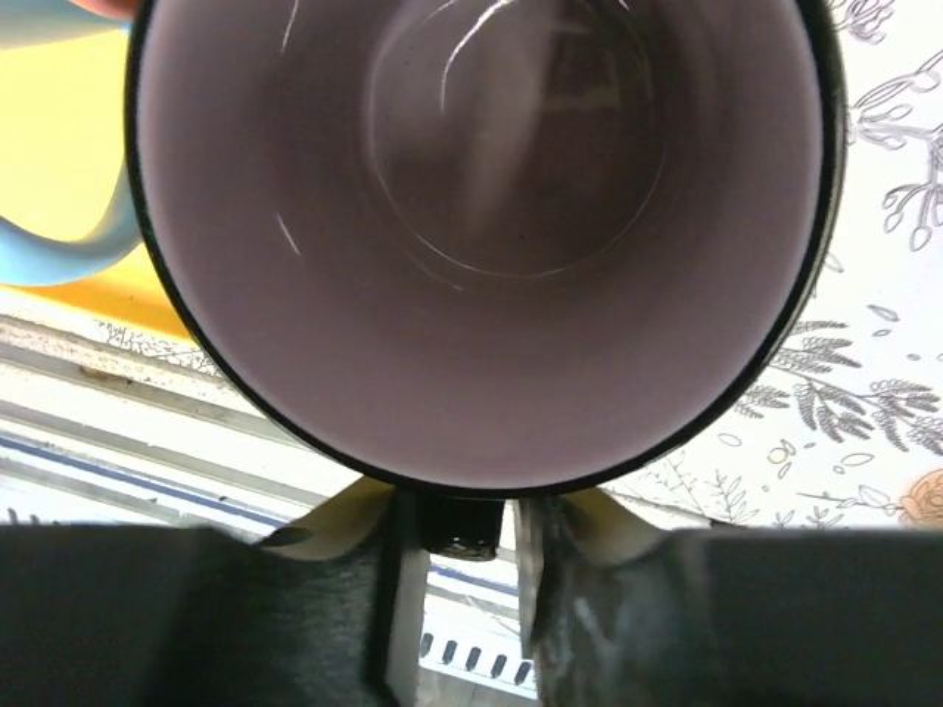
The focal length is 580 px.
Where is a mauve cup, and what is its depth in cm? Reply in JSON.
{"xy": [492, 243], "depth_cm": 14.3}
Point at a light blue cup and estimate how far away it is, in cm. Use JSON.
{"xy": [34, 258], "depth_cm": 8.3}
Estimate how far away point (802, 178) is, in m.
0.07
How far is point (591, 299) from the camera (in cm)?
11.9
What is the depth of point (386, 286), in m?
0.12
